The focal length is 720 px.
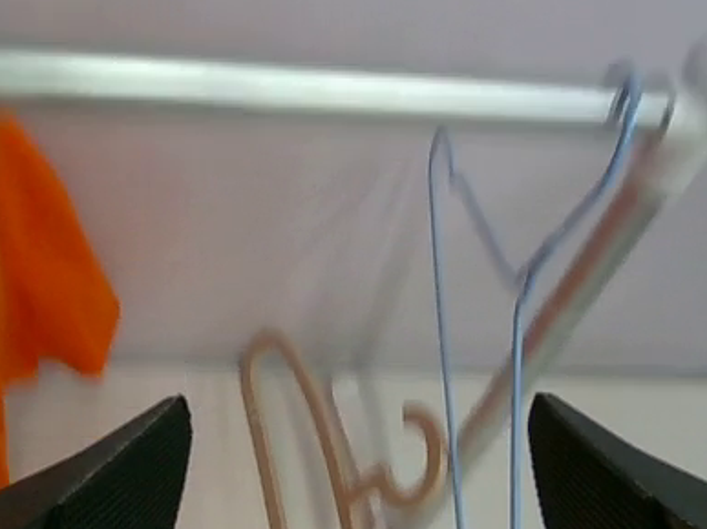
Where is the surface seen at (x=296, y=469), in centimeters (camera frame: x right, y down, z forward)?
(-5.5, 20.0, 68.2)

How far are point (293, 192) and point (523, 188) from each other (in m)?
0.20

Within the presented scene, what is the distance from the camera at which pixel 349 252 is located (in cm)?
64.9

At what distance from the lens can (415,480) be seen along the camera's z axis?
0.70 m

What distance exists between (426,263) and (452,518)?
25.2 centimetres

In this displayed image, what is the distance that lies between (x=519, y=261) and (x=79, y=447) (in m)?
0.45

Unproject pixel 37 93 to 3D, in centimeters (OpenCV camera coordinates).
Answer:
(-8.6, -4.6, 19.9)

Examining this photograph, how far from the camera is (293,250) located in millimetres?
637

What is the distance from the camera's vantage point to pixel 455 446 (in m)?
0.48

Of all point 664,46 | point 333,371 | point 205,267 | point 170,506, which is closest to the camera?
point 170,506

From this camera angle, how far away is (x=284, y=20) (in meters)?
0.47

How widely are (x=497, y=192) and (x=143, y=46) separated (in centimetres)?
30.5

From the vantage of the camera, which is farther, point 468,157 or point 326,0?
point 468,157

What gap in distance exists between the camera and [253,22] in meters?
0.47

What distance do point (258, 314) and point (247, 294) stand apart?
0.112 feet

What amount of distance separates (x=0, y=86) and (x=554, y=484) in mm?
172

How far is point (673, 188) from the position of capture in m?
0.29

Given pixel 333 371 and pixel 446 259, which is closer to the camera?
pixel 446 259

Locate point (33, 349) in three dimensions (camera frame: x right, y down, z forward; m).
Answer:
(-0.245, 0.066, 0.546)

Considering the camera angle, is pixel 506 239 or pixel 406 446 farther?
pixel 406 446

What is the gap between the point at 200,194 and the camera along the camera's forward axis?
0.57 metres

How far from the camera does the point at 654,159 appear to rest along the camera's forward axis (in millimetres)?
283

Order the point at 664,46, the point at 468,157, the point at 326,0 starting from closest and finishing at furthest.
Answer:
the point at 326,0 → the point at 664,46 → the point at 468,157
